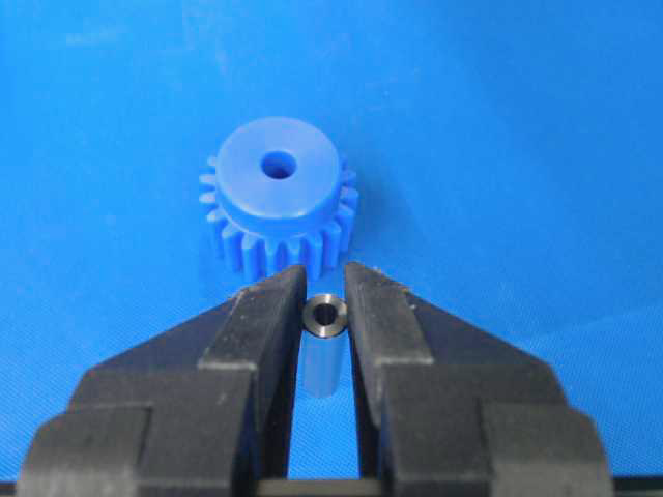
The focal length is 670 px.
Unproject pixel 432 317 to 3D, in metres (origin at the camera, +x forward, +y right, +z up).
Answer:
(0.109, 0.017, -0.010)

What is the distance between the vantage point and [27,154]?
30.6 centimetres

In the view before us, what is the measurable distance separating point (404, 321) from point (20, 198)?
0.791ft

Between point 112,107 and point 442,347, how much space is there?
27.2 centimetres

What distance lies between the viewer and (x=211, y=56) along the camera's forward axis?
344 mm

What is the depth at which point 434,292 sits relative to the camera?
0.931 feet

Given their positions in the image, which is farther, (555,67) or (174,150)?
(555,67)

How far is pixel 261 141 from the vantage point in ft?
0.869

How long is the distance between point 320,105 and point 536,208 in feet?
0.376

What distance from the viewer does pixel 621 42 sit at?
0.367 meters

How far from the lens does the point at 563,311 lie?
0.283 metres

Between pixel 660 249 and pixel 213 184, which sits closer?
pixel 213 184

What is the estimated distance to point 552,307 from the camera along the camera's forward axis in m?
0.284

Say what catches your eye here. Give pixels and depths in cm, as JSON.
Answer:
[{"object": "shaft", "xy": [323, 318], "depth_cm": 16.2}]

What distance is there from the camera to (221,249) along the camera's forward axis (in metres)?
0.278

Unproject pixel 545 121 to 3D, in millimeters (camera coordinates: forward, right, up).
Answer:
(335, 109, 68)

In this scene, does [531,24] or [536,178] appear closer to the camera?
[536,178]

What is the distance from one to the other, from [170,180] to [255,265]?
2.61 inches
